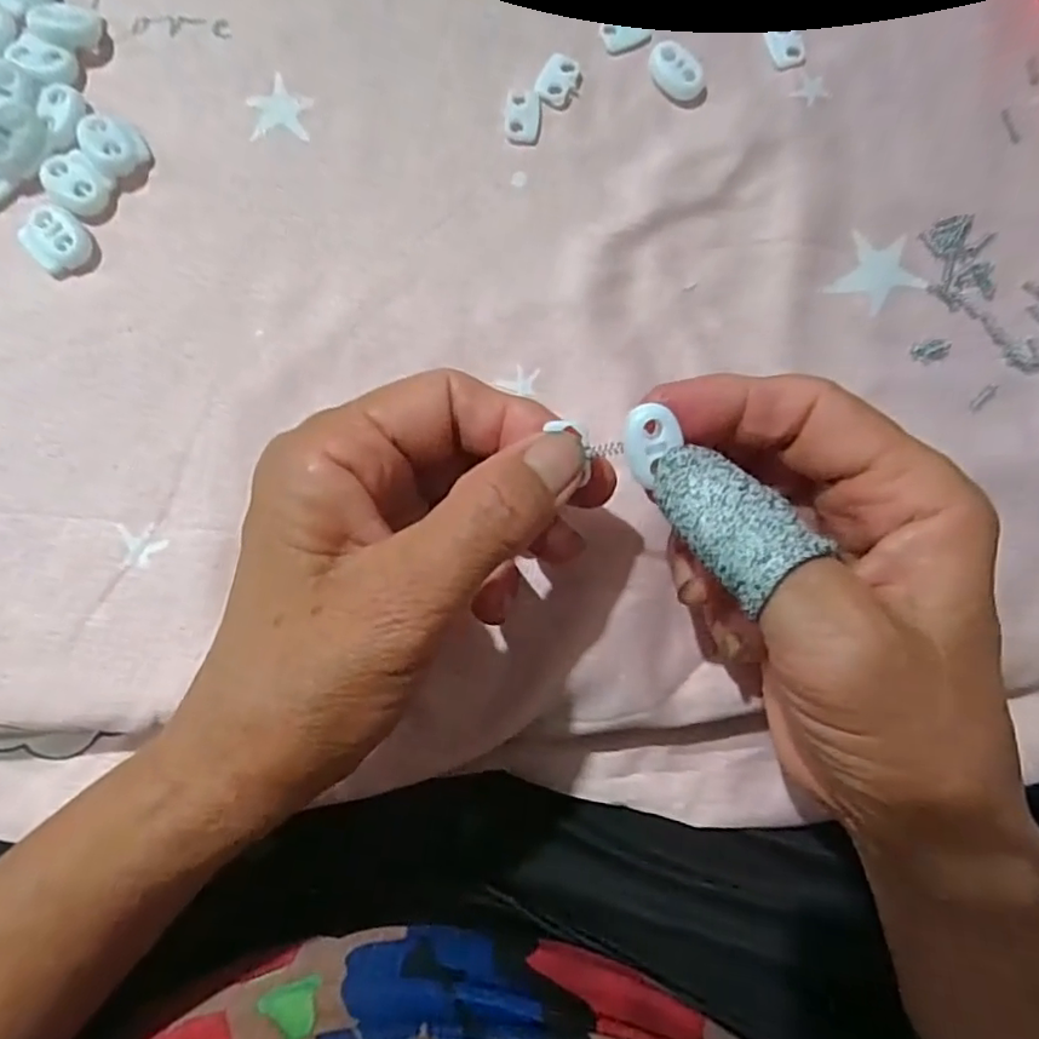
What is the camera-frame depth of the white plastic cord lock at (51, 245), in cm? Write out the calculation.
Opposite edges: (30, 212), (86, 269)
Real size across the view ≈ 2.6 cm
Apparent size = √((86 - 30)² + (269 - 212)²) = 80 px
Focal length ≈ 690 px
Distance from the camera = focal length × real size / apparent size = 690 × 2.6 / 80 = 22.4 cm
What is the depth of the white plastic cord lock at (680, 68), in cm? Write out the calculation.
Opposite edges: (653, 46), (699, 97)
Real size across the view ≈ 2.5 cm
Apparent size = √((699 - 653)² + (97 - 46)²) = 69 px
Distance from the camera = focal length × real size / apparent size = 690 × 2.5 / 69 = 25.0 cm
